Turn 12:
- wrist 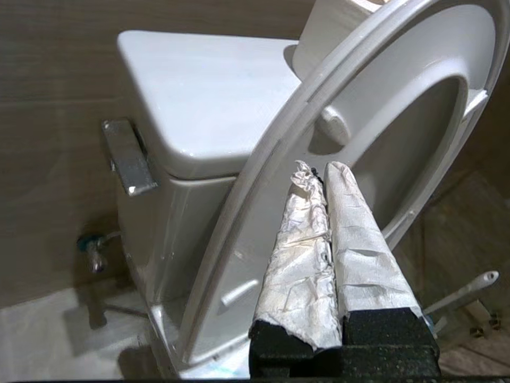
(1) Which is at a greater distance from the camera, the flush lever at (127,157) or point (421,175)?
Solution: point (421,175)
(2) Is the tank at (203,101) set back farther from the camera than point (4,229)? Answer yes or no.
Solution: no
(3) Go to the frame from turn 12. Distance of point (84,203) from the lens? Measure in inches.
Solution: 25.9 inches
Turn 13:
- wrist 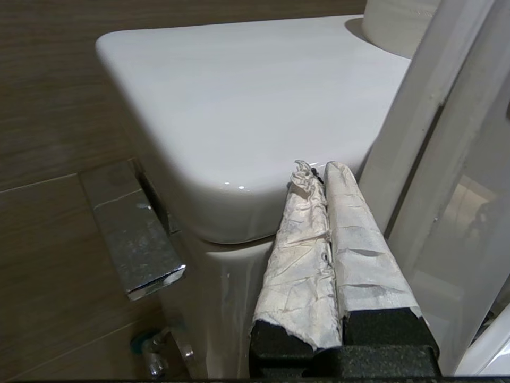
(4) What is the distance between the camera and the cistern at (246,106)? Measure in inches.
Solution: 6.0 inches
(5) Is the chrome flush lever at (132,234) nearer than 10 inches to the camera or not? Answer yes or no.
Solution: yes
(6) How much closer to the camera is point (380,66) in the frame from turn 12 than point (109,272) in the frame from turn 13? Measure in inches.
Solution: 9.3 inches
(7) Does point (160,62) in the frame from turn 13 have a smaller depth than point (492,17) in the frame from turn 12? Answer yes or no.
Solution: yes
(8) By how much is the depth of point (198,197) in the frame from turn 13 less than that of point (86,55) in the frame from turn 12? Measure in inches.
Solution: 12.3 inches
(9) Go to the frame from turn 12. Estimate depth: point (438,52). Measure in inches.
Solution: 10.3 inches
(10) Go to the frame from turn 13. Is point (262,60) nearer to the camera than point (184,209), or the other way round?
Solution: point (184,209)
